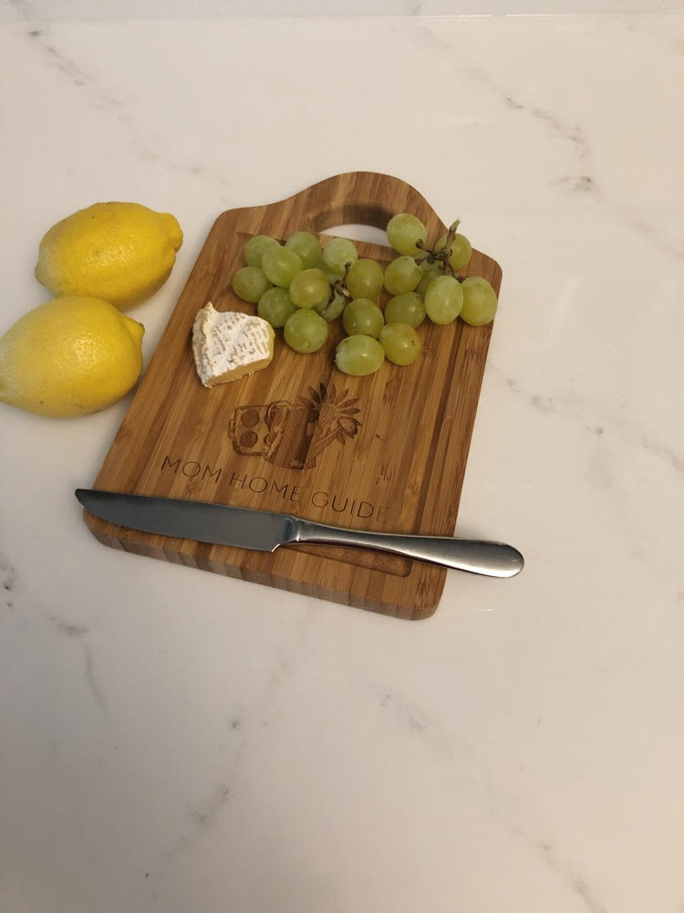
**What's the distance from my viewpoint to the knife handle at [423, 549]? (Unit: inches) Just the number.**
21.9

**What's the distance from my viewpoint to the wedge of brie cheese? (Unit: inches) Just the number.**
23.9

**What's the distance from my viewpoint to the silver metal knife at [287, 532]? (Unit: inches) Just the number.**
22.0

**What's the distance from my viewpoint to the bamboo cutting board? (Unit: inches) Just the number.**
23.9

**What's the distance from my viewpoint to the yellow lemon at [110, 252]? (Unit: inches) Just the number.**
24.1

